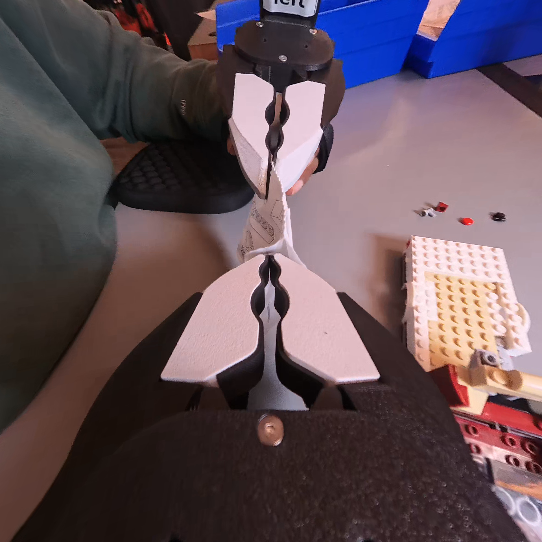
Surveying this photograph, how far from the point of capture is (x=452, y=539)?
0.037 metres

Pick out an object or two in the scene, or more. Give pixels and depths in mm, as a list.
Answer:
- small paper bag (268, 228): 142 mm
- bins (381, 44): 361 mm

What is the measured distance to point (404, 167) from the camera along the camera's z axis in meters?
0.274

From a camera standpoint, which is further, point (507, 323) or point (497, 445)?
point (507, 323)

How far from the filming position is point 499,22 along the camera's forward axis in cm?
34.3

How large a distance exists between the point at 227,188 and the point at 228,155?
66mm

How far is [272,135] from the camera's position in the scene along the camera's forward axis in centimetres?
19.0

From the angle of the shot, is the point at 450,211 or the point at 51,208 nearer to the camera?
the point at 51,208

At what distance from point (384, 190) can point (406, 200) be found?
26mm

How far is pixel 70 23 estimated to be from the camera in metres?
0.241

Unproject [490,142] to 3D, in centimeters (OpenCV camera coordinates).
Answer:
(27.6, -16.1, 28.5)

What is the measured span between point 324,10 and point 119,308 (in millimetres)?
659

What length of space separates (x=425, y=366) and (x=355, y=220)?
0.148m

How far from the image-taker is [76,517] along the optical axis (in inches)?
1.52

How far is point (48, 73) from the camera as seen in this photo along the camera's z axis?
0.240 metres

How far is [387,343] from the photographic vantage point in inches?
2.92

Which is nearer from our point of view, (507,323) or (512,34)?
(507,323)

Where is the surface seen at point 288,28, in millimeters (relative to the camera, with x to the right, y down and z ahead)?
(13, -182, 170)
